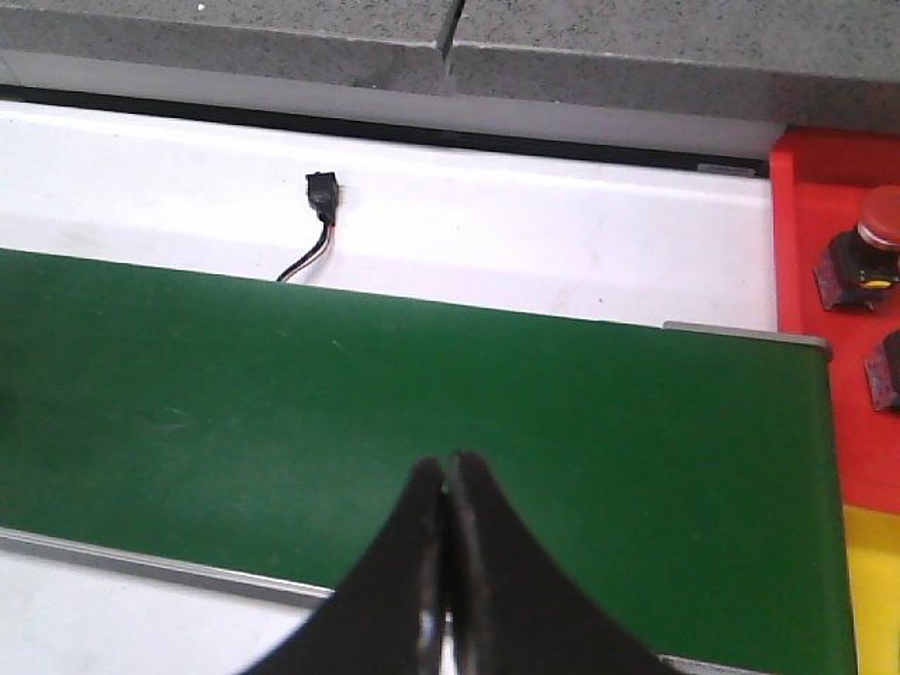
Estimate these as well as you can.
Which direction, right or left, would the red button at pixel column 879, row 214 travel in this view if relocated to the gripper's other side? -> left
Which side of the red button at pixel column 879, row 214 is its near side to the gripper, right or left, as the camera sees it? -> left
